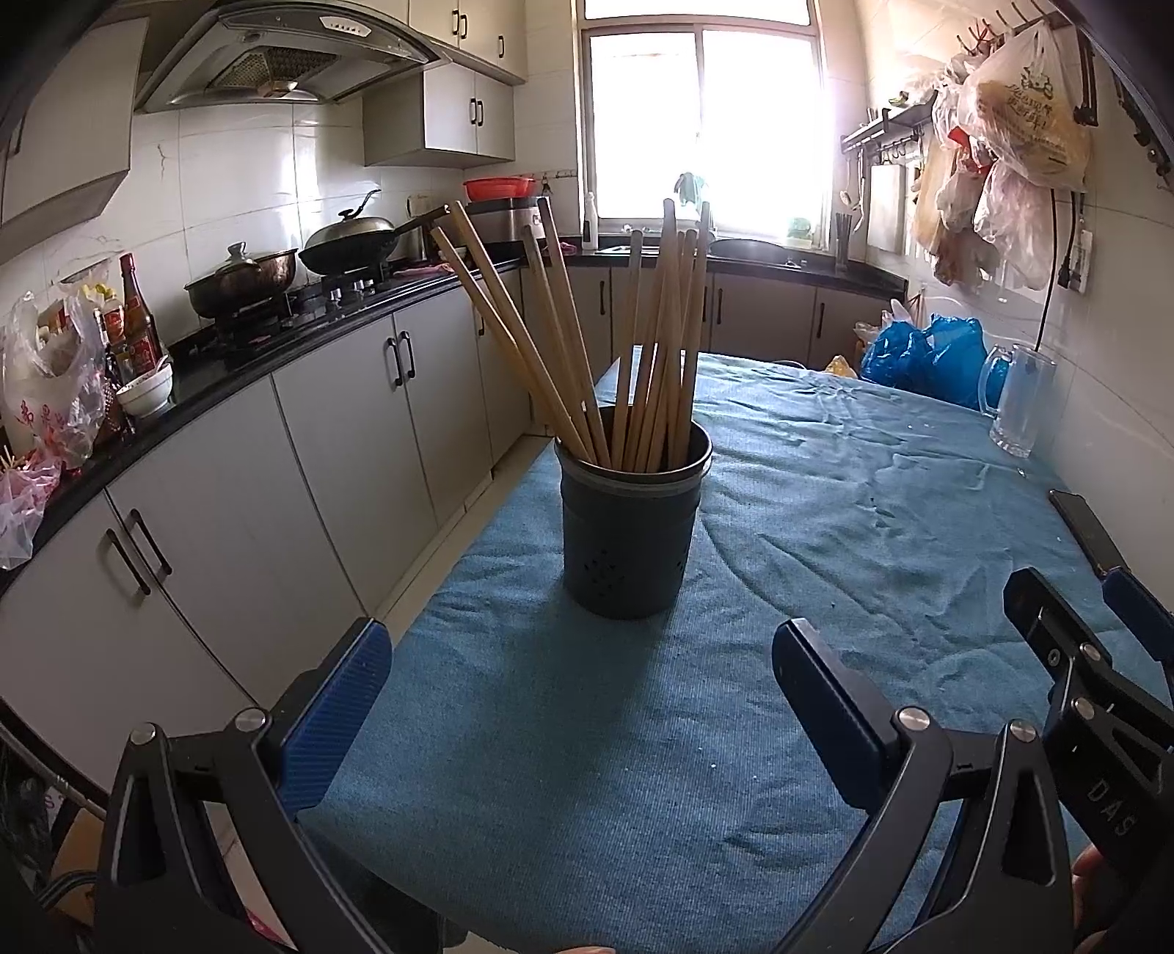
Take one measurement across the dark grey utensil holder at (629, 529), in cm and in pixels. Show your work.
Actual size ≈ 7.0 cm
Edges: (562, 527), (694, 520)
Apparent size = √((694 − 562)² + (527 − 520)²) = 132 px
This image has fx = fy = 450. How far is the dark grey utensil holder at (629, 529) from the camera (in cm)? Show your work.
Distance = focal length × actual size ÷ apparent size = 450 × 7.0 ÷ 132 = 23.9 cm
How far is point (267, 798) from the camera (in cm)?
4.3
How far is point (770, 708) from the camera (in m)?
0.200
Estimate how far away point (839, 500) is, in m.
0.348
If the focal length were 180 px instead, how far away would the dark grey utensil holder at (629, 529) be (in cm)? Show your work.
Distance = focal length × actual size ÷ apparent size = 180 × 7.0 ÷ 132 = 9.5 cm
